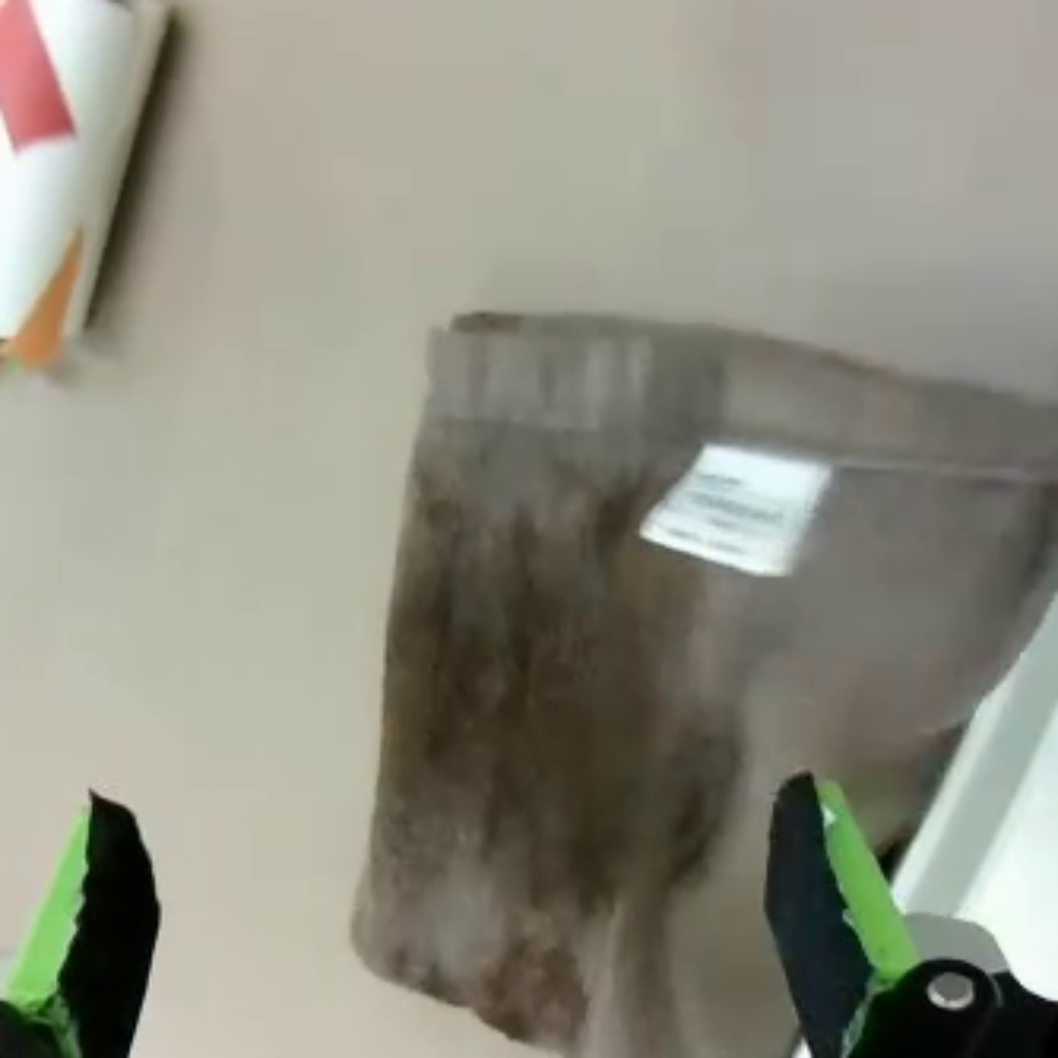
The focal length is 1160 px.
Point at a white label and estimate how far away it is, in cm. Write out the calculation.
Location: (739, 511)
Endpoints: (717, 563), (751, 450)
Span in the image = sqrt((751 - 717)^2 + (563 - 450)^2) = 118 px
Physical span ≈ 2.3 cm
Distance = focal length * physical span / span in the image = 1160 * 2.3 / 118 = 22.6 cm
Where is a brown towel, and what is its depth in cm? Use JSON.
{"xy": [606, 701], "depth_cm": 23.6}
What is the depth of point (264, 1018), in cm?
31.6
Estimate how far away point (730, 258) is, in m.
0.243
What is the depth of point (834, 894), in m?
0.104
